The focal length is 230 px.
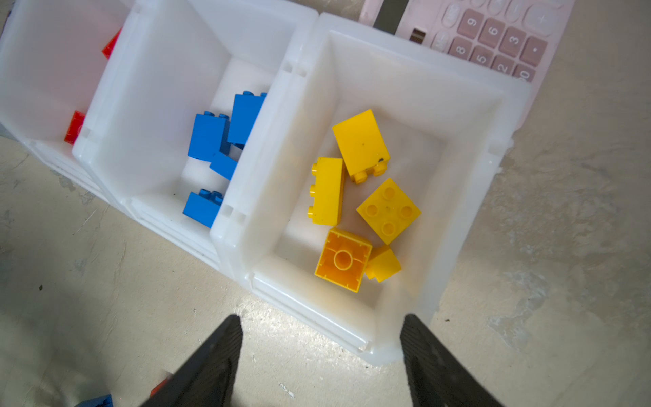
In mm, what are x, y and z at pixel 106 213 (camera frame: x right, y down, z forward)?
(-233, 13, 248)

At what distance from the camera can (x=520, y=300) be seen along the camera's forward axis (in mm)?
178

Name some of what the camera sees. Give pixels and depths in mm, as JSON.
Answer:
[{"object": "yellow bin", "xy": [422, 59], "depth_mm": 123}]

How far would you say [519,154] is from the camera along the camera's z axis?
18.4cm

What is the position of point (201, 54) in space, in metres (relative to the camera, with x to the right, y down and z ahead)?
(-0.104, -0.119, 0.198)

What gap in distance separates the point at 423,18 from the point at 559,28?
0.102 metres

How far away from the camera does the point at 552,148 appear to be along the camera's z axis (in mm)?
180

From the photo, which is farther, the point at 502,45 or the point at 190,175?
the point at 190,175

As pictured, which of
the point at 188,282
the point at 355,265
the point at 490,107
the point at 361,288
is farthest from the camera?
the point at 188,282

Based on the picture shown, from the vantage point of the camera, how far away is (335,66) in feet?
0.516

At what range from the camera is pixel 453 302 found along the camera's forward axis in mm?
186

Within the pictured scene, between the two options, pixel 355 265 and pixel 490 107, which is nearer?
pixel 490 107

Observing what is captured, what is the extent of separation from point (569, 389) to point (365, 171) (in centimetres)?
21.4

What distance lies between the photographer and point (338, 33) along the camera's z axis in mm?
132

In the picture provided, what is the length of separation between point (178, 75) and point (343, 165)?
152 millimetres

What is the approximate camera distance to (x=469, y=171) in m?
0.120

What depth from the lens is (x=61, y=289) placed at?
0.827ft

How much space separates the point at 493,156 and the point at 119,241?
33.4cm
